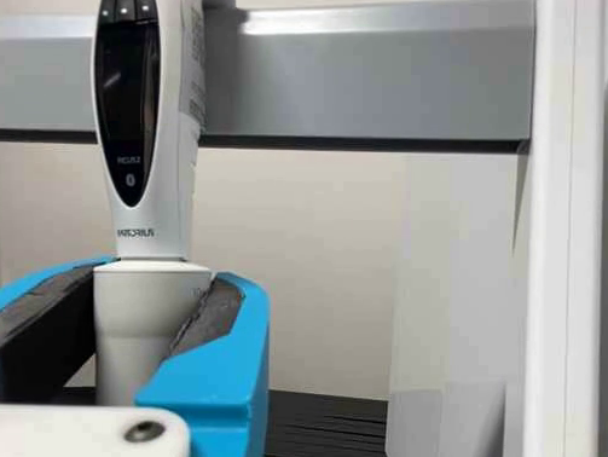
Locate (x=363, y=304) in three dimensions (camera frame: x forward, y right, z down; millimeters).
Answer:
(715, 81, 104)

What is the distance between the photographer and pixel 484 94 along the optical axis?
174mm

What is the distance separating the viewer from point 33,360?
0.09 meters

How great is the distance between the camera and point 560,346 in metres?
0.15

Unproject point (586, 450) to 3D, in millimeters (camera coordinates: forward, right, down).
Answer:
(146, 79, 62)

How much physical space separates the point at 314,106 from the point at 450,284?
197 millimetres

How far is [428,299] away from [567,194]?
0.25 m

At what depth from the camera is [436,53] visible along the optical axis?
0.18m

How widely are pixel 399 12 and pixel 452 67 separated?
2.7cm

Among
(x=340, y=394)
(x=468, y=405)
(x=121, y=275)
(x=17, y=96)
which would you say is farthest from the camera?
(x=340, y=394)

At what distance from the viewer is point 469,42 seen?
0.17m

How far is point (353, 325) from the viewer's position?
0.72 m

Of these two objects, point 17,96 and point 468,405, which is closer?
point 17,96

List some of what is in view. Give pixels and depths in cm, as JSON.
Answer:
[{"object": "pipette", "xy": [146, 131], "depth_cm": 12.0}]

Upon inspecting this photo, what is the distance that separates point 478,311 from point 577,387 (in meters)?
0.14

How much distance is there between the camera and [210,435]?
0.07 meters

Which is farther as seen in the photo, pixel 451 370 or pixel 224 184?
pixel 224 184

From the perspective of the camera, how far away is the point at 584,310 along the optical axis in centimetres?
15.1
